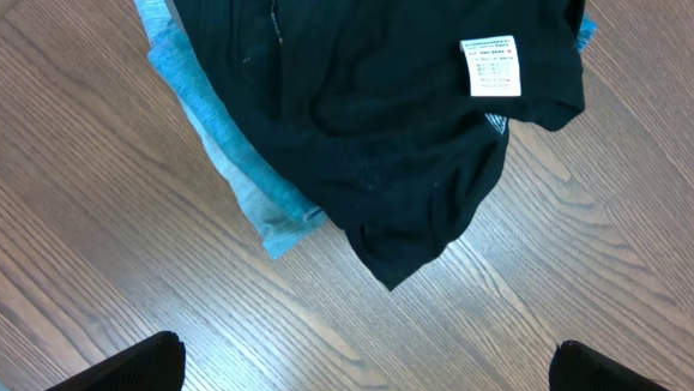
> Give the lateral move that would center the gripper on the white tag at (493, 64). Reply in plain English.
The arm's lateral step to align the jaws with the white tag at (493, 64) is 5.9 cm right.
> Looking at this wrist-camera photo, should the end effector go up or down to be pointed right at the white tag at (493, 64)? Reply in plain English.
To point right at the white tag at (493, 64), the image-frame shift for the gripper is up.
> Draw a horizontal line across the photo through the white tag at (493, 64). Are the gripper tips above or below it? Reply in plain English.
The gripper tips appear below the white tag at (493, 64) in the photo.
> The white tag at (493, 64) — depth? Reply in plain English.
The camera is separated from the white tag at (493, 64) by 18.6 cm.
